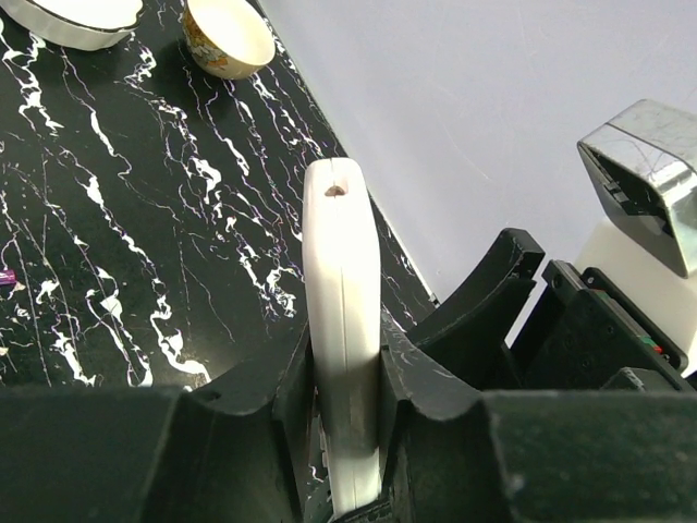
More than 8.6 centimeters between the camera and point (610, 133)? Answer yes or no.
yes

